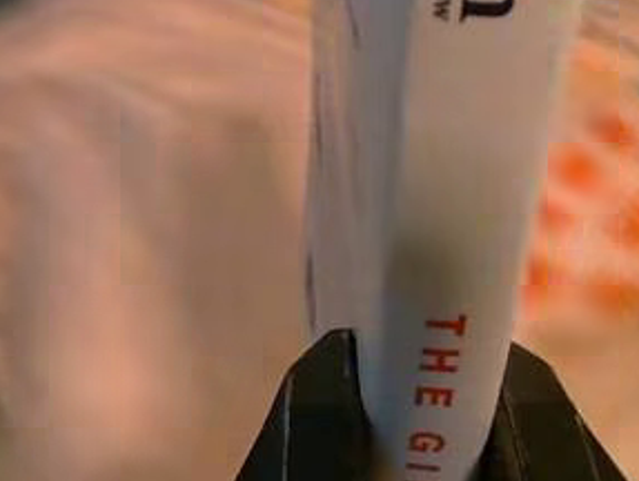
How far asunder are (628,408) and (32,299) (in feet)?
1.174

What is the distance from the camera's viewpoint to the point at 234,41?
21.37 inches

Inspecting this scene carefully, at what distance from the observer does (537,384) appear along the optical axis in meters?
0.086

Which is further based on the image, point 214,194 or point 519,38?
point 214,194

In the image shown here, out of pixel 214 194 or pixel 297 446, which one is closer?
pixel 297 446

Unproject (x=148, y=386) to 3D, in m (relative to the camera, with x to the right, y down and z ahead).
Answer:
(-0.078, 0.067, 0.421)

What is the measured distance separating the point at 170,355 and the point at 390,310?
0.365m

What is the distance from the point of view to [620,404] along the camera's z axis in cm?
56.1

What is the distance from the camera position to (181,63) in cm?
52.2

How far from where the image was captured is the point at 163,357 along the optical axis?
1.396ft

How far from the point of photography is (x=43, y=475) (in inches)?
16.90

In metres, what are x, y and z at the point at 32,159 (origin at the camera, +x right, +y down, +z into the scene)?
(-0.159, -0.045, 0.508)

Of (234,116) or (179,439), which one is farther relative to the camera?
(234,116)

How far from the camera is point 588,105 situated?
1.880 feet

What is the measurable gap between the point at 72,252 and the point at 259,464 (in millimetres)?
400

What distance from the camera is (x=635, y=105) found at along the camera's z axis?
0.591 metres

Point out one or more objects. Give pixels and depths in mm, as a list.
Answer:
- white book (455, 3): 60 mm

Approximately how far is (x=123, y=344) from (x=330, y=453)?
36.4 centimetres
